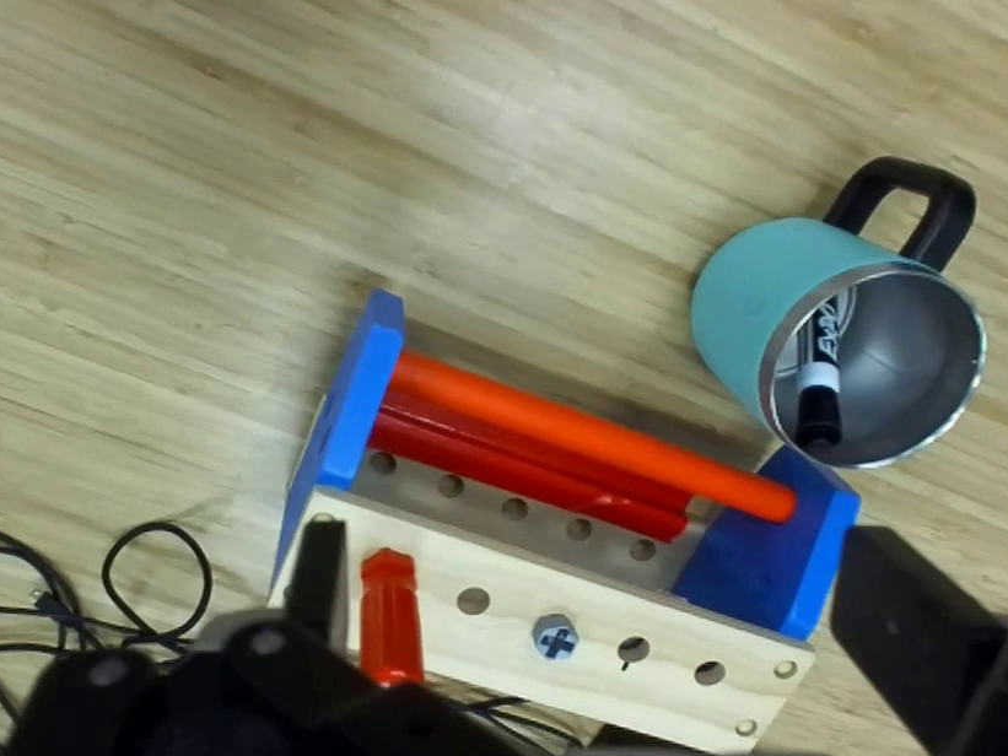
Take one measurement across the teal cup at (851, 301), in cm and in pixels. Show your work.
True size ≈ 11.5 cm
Endpoints: (807, 218), (928, 443)
Apparent size = sqrt((928 - 807)^2 + (443 - 218)^2) = 255 px
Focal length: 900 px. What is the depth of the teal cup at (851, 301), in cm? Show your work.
Distance = focal length * true size / apparent size = 900 * 11.5 / 255 = 40.6 cm
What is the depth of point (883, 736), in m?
0.61
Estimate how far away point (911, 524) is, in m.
0.54
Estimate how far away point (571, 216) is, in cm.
45.2
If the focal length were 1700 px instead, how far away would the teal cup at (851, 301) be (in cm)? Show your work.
Distance = focal length * true size / apparent size = 1700 * 11.5 / 255 = 76.7 cm
